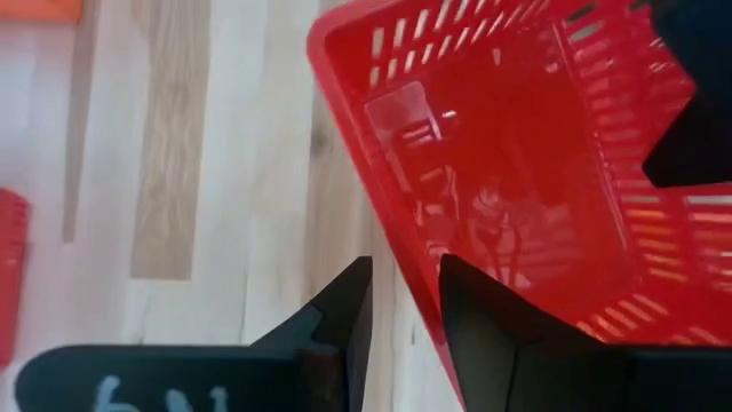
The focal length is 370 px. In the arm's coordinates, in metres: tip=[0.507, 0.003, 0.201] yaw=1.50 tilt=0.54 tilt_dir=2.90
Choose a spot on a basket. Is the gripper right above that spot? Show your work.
Basket: at (515, 172)
Going straight down, the gripper lands at: (360, 271)
Offset right in the image ≈ 0.066 m
Offset up in the image ≈ 0.048 m
Image right, in the arm's axes = (cos(yaw), sin(yaw)) = (cos(1.50), sin(1.50)) = (0.071, 0.997)
Image up, in the arm's axes = (-sin(yaw), cos(yaw)) = (-0.997, 0.071)
Move = offset right × image right + offset up × image up = 0.066 × (0.071, 0.997) + 0.048 × (-0.997, 0.071) = (-0.043, 0.069) m
Target = tip + move = (0.507, 0.003) + (-0.043, 0.069) = (0.464, 0.072) m
Distance to move = √((-0.043)² + 0.069²) = 0.081 m
Lined up (within 0.02 m)? 0.081 ≥ 0.02, so no
